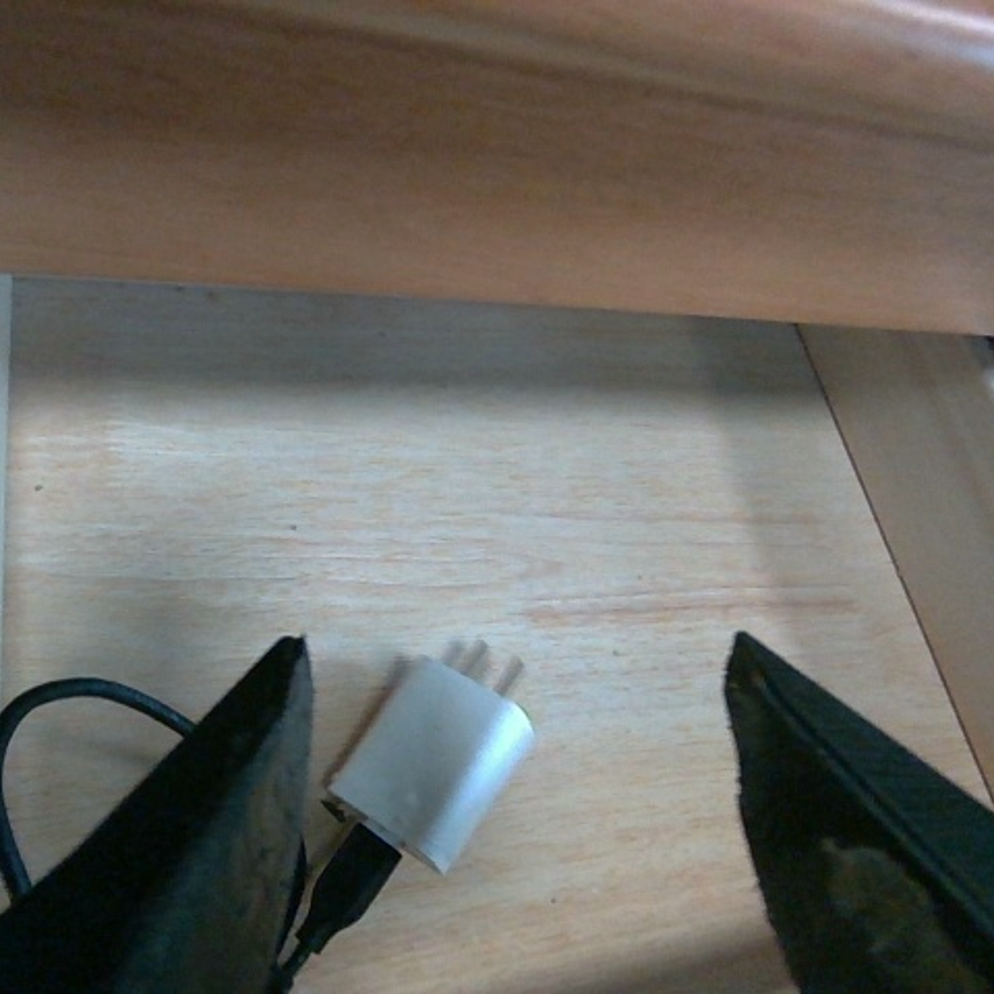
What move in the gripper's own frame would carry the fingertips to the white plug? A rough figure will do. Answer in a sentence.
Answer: It's 0 centimetres left, 11 centimetres down and 10 centimetres forward.
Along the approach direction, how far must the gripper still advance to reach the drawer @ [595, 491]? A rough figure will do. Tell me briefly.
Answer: 20 centimetres in the pointing direction.
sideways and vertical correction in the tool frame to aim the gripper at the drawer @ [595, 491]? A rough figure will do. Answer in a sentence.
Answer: Aligning the claw with the drawer @ [595, 491] in the gripper's frame takes 6 centimetres right and 8 centimetres down.
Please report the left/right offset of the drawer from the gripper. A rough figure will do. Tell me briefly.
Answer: 6 centimetres right, more or less.
